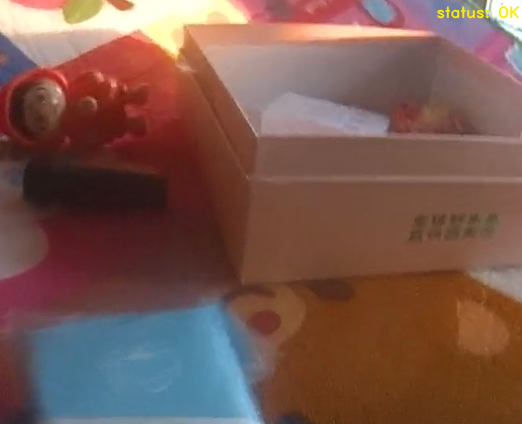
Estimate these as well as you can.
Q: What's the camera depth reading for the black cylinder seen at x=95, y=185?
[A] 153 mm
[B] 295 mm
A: [B]
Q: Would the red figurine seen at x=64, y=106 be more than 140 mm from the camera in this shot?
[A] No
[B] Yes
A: [B]
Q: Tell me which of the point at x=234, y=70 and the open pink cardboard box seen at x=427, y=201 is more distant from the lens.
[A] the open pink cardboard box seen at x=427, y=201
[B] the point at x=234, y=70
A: [B]
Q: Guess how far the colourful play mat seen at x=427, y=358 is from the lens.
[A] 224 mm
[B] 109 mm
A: [A]
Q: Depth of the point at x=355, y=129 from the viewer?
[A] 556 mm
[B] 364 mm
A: [B]
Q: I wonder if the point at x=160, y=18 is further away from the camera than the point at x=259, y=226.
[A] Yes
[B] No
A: [A]
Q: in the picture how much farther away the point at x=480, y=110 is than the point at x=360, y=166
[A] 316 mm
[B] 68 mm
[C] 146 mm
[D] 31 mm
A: [C]
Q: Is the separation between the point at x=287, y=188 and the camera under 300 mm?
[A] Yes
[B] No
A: [A]
